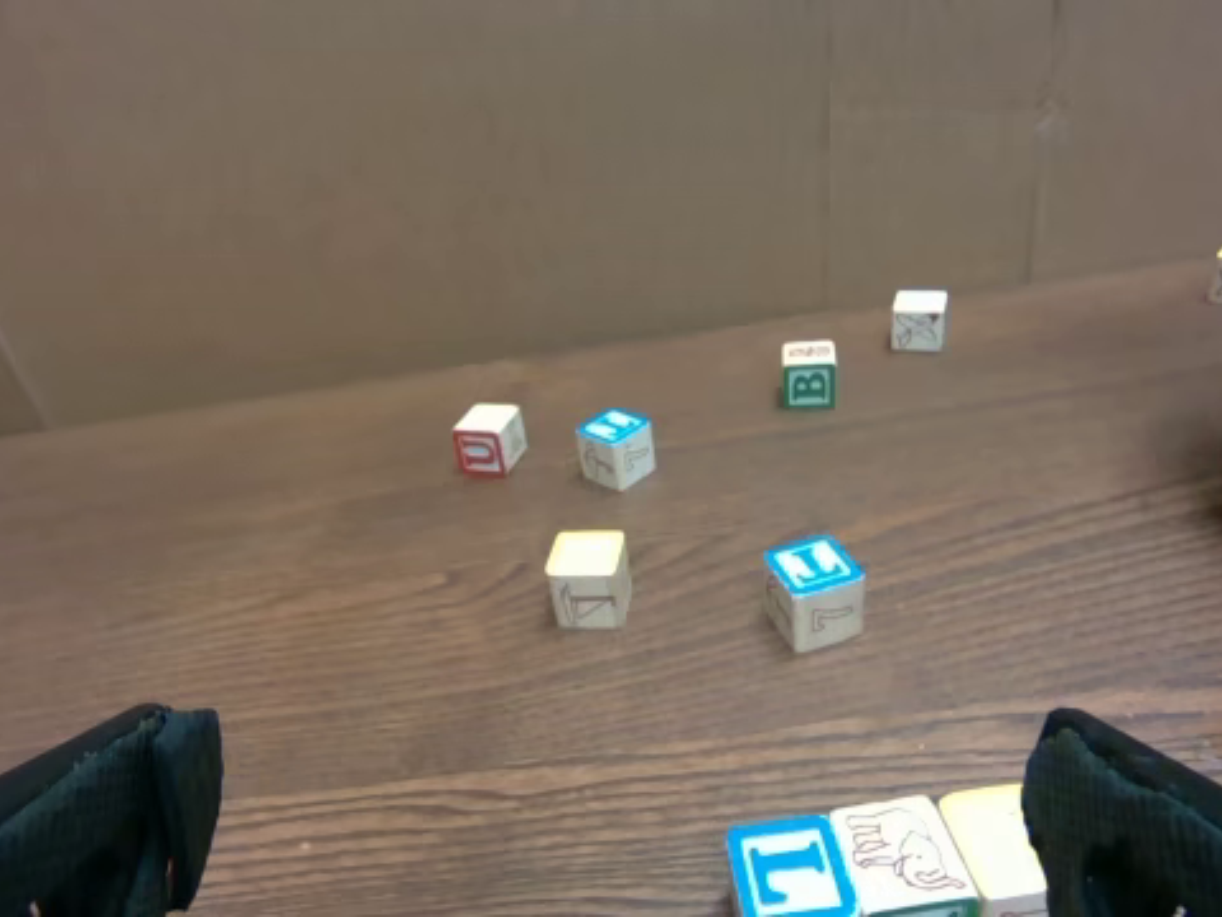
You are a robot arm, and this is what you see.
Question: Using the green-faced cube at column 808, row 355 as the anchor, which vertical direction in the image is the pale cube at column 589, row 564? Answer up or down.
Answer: down

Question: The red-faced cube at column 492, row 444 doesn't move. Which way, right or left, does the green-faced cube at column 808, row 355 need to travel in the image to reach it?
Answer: left

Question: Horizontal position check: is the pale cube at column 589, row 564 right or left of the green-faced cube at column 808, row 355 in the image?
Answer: left

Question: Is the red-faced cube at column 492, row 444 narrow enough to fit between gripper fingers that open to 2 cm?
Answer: no

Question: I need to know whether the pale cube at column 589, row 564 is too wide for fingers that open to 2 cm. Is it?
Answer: yes

